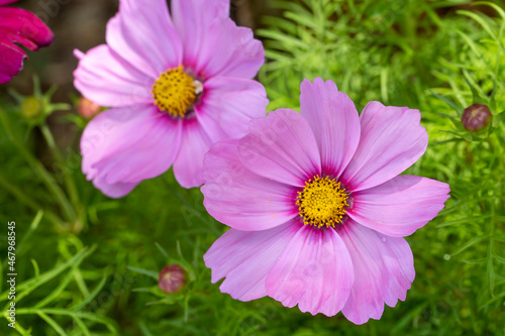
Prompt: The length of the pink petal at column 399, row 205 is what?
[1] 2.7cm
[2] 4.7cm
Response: 1

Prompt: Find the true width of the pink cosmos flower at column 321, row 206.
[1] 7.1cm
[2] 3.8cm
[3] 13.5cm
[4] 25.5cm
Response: 1

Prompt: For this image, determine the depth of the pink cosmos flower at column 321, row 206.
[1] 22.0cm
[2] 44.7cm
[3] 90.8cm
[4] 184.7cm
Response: 1

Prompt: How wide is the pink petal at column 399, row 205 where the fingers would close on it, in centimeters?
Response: 1.6cm

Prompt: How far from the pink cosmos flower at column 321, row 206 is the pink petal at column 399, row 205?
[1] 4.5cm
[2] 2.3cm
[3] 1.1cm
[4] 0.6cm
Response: 2

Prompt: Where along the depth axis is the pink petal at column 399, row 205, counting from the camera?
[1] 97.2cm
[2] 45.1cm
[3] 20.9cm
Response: 3

